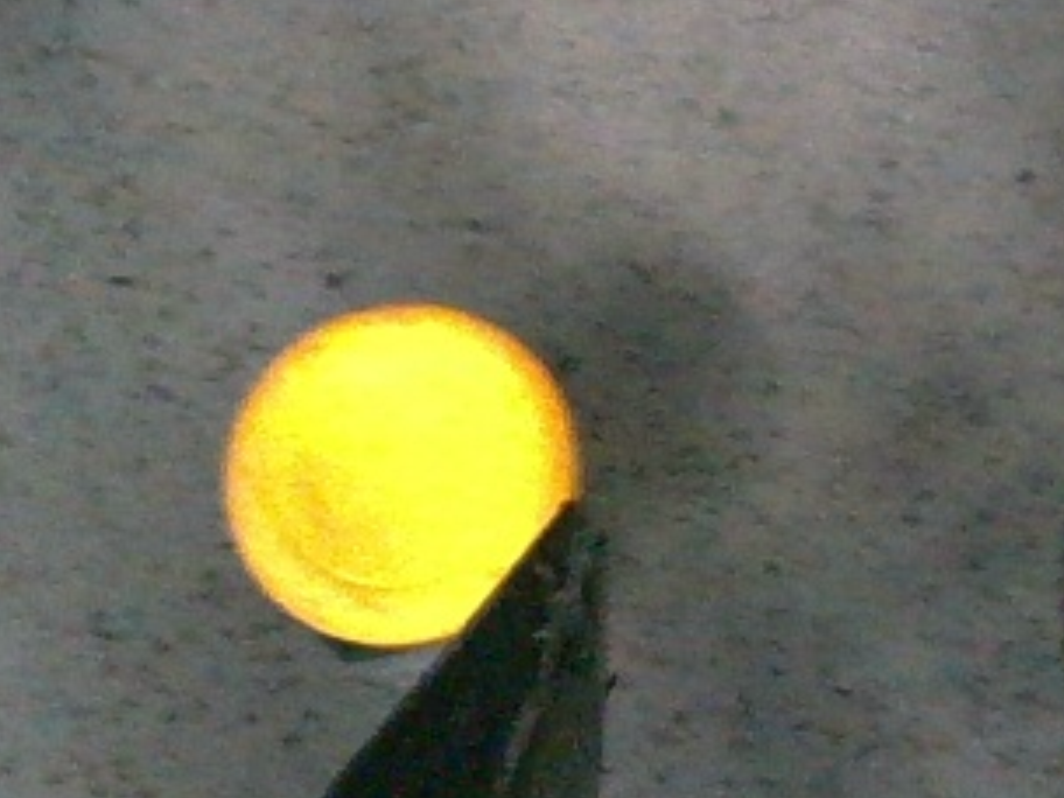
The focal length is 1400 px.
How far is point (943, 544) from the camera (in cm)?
21.6
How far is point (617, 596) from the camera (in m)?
0.209
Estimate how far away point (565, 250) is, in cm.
23.8
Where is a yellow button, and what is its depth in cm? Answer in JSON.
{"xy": [397, 463], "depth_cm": 14.5}
